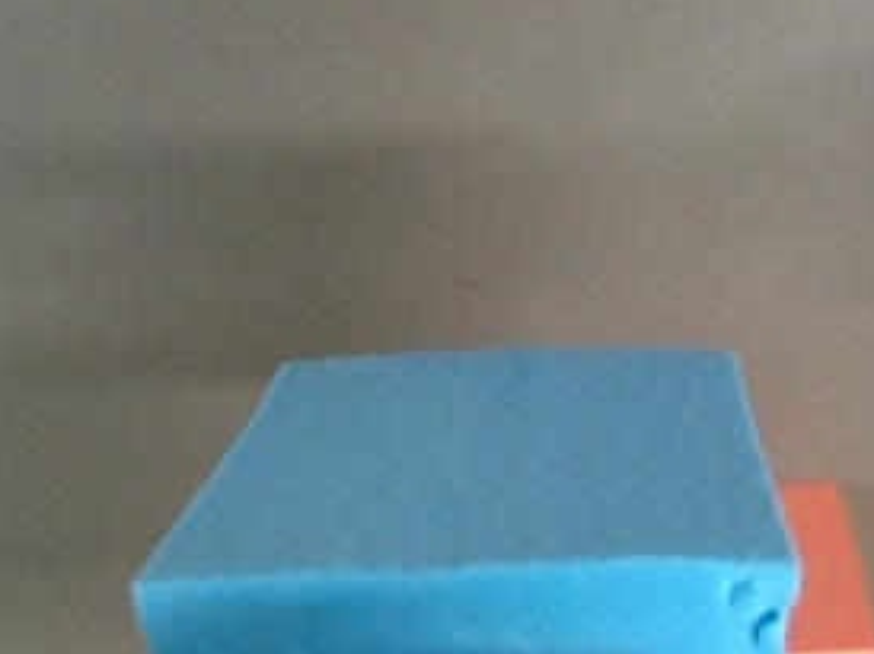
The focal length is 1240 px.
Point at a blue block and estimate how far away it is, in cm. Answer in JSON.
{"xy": [464, 617], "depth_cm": 11.1}
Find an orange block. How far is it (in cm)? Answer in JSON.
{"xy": [830, 636], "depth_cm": 29.4}
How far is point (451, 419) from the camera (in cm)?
14.4
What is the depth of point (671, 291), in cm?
31.1
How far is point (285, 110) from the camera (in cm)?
29.1
